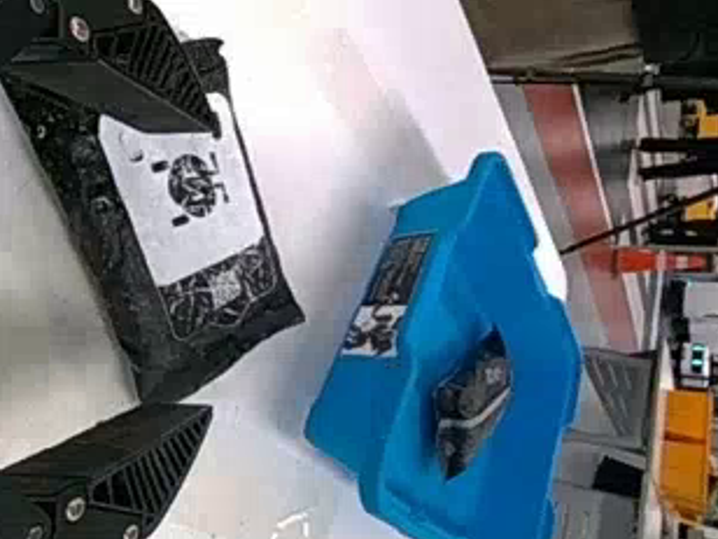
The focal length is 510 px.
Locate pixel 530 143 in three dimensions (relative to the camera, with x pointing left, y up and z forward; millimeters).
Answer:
(-997, 732, 2860)

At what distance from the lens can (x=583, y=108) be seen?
3615mm

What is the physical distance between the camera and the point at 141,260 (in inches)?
7.84

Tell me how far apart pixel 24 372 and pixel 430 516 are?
0.32 metres

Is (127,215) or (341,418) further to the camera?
(341,418)

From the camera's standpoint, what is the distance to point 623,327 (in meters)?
4.87

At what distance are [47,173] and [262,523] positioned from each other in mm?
199

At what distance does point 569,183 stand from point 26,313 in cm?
366.6

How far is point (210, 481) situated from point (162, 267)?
11.2 centimetres

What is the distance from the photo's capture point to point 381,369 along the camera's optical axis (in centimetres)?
27.3

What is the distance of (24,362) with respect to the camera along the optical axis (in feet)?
0.61

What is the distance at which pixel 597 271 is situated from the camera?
4.10 metres

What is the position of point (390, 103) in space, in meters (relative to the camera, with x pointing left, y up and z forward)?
(-0.023, 0.120, 0.364)

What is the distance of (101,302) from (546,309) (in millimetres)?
363

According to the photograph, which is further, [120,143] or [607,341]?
[607,341]

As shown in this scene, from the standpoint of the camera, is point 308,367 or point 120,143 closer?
point 120,143

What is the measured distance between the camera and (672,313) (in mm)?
6907

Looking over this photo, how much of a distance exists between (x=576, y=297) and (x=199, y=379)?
3853 millimetres

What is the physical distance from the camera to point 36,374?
0.19m

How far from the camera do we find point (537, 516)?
0.44 metres

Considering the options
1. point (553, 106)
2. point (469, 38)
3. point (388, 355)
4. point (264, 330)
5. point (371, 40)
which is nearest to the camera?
point (264, 330)

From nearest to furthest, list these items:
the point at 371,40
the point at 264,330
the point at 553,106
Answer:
1. the point at 264,330
2. the point at 371,40
3. the point at 553,106

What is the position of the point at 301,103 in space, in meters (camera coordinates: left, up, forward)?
(0.032, 0.096, 0.295)
